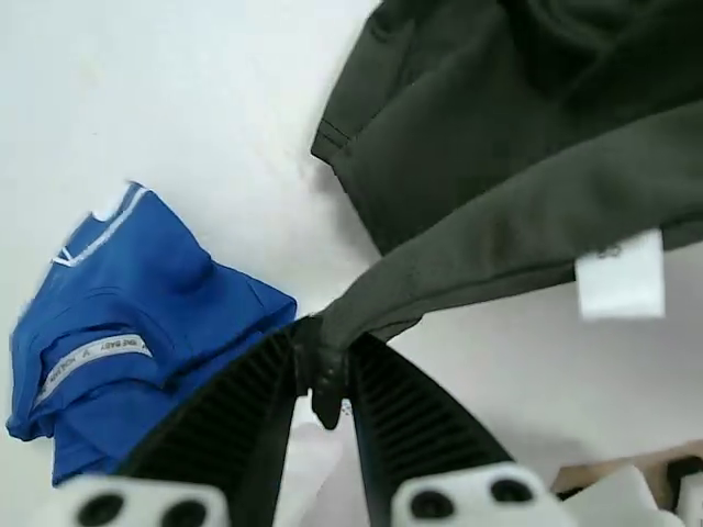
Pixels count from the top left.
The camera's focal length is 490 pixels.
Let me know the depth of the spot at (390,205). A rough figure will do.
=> Roughly 269 millimeters from the viewpoint.
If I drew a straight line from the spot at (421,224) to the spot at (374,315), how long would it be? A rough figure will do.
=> Roughly 150 millimeters in a straight line.
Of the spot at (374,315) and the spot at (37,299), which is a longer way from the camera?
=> The spot at (37,299), it's more distant.
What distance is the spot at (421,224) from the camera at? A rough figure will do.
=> About 266 millimeters.
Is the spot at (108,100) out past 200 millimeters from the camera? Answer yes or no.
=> yes
